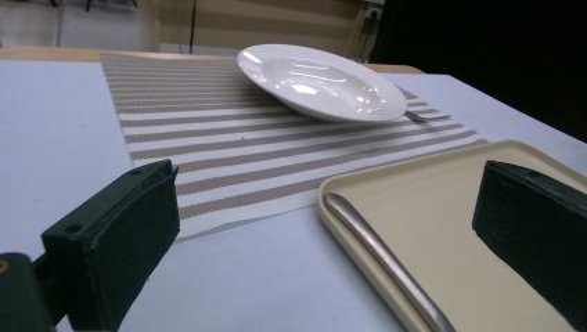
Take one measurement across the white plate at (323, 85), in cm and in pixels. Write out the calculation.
True size ≈ 20.2 cm
Edges: (239, 57), (403, 112)
Size in pixels = √((403 − 239)² + (112 − 57)²) = 173 px
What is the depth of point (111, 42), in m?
2.123
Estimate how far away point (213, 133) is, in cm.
27.8
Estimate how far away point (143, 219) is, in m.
0.073
